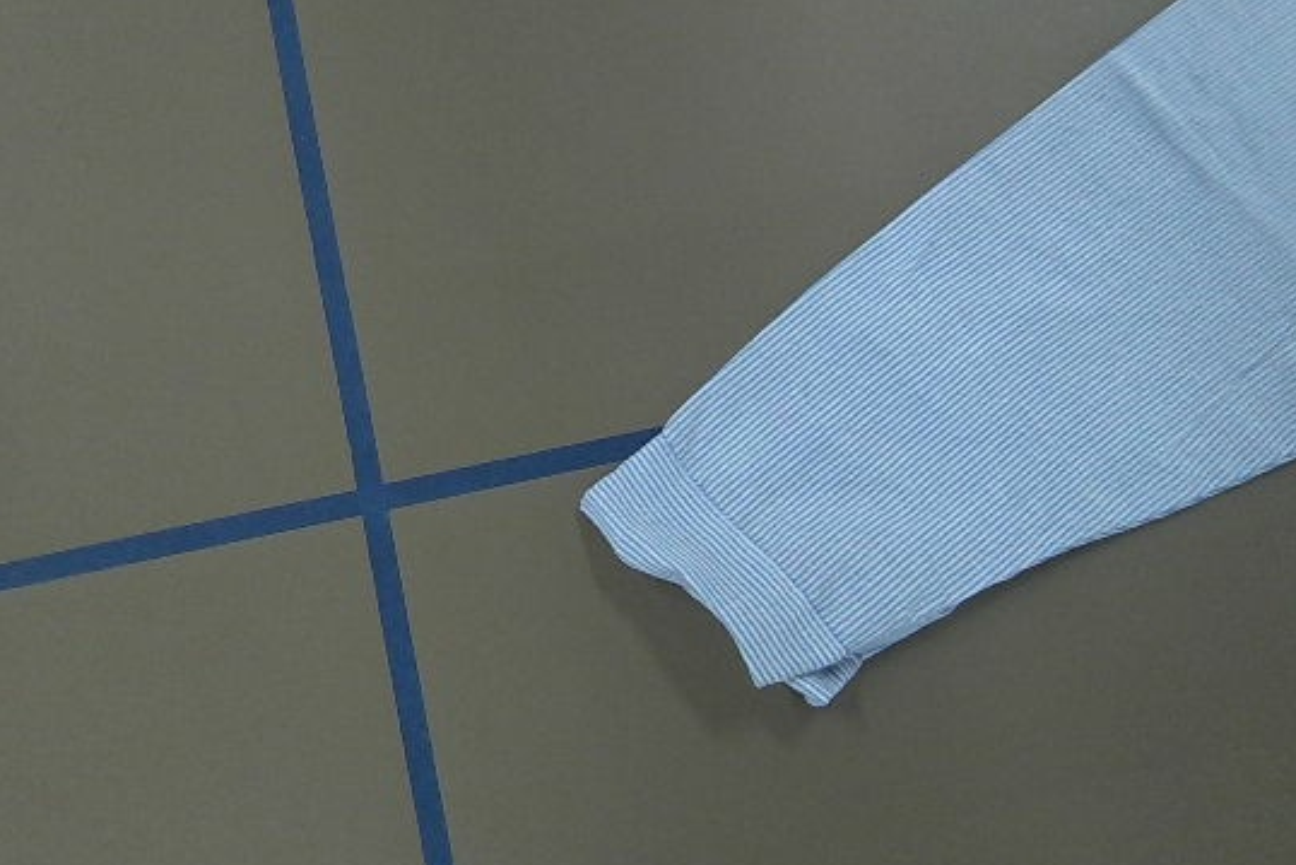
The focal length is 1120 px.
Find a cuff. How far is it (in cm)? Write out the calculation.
Position in the image: (649, 509)
Endpoints: (617, 469), (800, 676)
Span in pixels = √((800 − 617)² + (676 − 469)²) = 276 px
Actual span ≈ 10.0 cm
Depth = focal length × actual span / span in pixels = 1120 × 10.0 / 276 = 40.6 cm
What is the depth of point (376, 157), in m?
0.439
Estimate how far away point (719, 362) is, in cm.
43.3
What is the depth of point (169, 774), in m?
0.403
